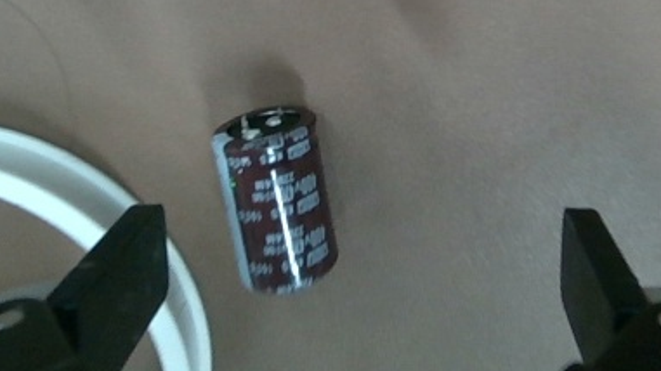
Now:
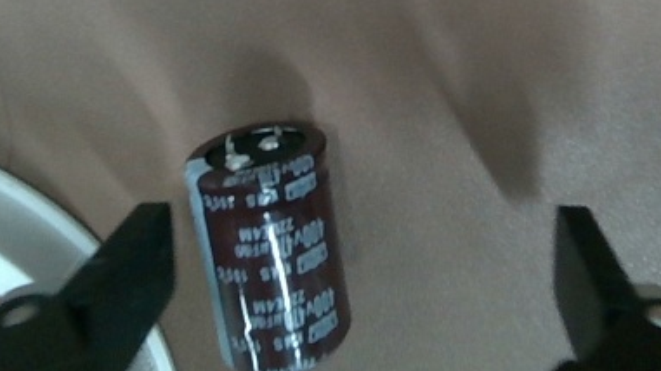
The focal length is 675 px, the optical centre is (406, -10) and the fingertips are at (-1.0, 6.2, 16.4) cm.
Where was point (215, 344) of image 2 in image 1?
[237, 271]
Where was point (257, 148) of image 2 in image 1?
[265, 124]
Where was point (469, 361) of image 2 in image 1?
[431, 288]
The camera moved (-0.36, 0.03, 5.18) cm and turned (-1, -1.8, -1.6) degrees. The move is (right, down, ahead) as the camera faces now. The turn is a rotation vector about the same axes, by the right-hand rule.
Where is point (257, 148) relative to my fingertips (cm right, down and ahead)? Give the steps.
In image 1: (265, 124)
Lens distortion: small
Without the rotation = (265, 124) rotated by (1, 1.8, 1.6) degrees = (284, 107)
Shift in y = 107 - 148 = -41 px
Pixels from centre = 107 - (-10) = 117 px
Depth = (focal length · move down - pixels from centre · move ahead) / shift = (675 · 0.03 - 117 · 5.18) / (-41) = (20.25 - 606.06) / (-41) = -585.81 / (-41) = 14.3 cm
Right of the camera = (x - centre x) · depth / focal length = (257 - 406) · 14.3 / 675 = -3.2 cm
Down from the camera = (y - centre y) · depth / focal length = (148 - (-10)) · 14.3 / 675 = 3.3 cm
Offset = (right, down, depth) - fingertips = (-3.2, 3.3, 14.3) - (-1.0, 6.2, 16.4) = (-2.2, -2.9, -2.1) cm
If I closed now, would that point be between the fingertips? no
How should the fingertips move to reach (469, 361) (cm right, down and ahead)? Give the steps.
In image 1: (431, 288)
Lens distortion: small
Without the rotation = (431, 288) rotated by (1, 1.8, 1.6) degrees = (444, 275)
Shift in y = 275 - 361 = -86 px
Pixels from centre = 275 - (-10) = 285 px
Depth = (focal length · move down - pixels from centre · move ahead) / shift = (675 · 0.03 - 285 · 5.18) / (-86) = (20.25 - 1476.3) / (-86) = -1456.05 / (-86) = 16.9 cm
Right of the camera ≈ 1.6 cm
Down from the camera ≈ 9.4 cm
Offset = (right, down, depth) - fingertips = (1.6, 9.4, 16.9) - (-1.0, 6.2, 16.4) = (2.6, 3.2, 0.5) cm
If I closed now, would that point be between the fingertips? no
